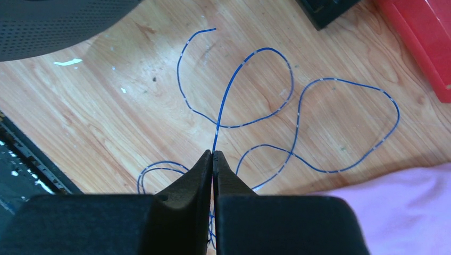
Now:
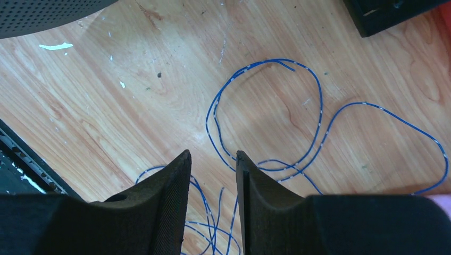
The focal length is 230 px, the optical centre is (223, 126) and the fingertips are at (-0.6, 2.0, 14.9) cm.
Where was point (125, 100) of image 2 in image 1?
[126, 103]
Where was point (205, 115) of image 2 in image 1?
[196, 111]
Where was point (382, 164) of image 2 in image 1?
[358, 145]
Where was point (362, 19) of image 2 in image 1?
[314, 15]
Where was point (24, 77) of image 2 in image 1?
[41, 91]
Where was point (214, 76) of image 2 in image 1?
[201, 77]
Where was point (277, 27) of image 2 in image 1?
[250, 31]
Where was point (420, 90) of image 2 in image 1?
[380, 74]
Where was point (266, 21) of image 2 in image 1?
[240, 27]
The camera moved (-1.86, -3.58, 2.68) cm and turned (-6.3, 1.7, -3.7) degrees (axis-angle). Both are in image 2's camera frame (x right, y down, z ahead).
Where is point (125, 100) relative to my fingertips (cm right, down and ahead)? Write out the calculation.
Same point in image 1: (126, 103)
Lens distortion: small
With the camera's turn undone = (126, 103) rotated by (6.3, -1.7, 3.7) degrees = (119, 70)
Disparity in y = 70 - 100 = -30 px
Pixels from centre = 70 - 126 = -56 px
Depth = (focal length * move down - pixels from centre * move ahead) / disparity = (230 * (-3.58) - (-56) * 2.68) / (-30) = (-823.4 - (-150.08)) / (-30) = -673.32 / (-30) = 22.4 cm
Right of the camera = (x - centre x) * depth / focal length = (125 - 223) * 22.4 / 230 = -9.5 cm
Down from the camera = (y - centre y) * depth / focal length = (100 - 126) * 22.4 / 230 = -2.5 cm
From the fingertips = (right, down, depth) - fingertips = (-9.5, -2.5, 22.4) - (-0.6, 2.0, 14.9) = (-8.9, -4.5, 7.5) cm
Between the fingers? no
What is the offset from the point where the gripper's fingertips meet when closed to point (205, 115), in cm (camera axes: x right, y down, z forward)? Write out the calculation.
Same point in image 1: (196, 111)
Lens distortion: small
With the camera's turn undone = (196, 111) rotated by (6.3, -1.7, 3.7) degrees = (191, 83)
Disparity in y = 83 - 115 = -32 px
Pixels from centre = 83 - 126 = -43 px
Depth = (focal length * move down - pixels from centre * move ahead) / disparity = (230 * (-3.58) - (-43) * 2.68) / (-32) = (-823.4 - (-115.24)) / (-32) = -708.16 / (-32) = 22.1 cm
Right of the camera = (x - centre x) * depth / focal length = (205 - 223) * 22.1 / 230 = -1.7 cm
Down from the camera = (y - centre y) * depth / focal length = (115 - 126) * 22.1 / 230 = -1.1 cm
From the fingertips = (right, down, depth) - fingertips = (-1.7, -1.1, 22.1) - (-0.6, 2.0, 14.9) = (-1.1, -3.1, 7.2) cm
Between the fingers? no
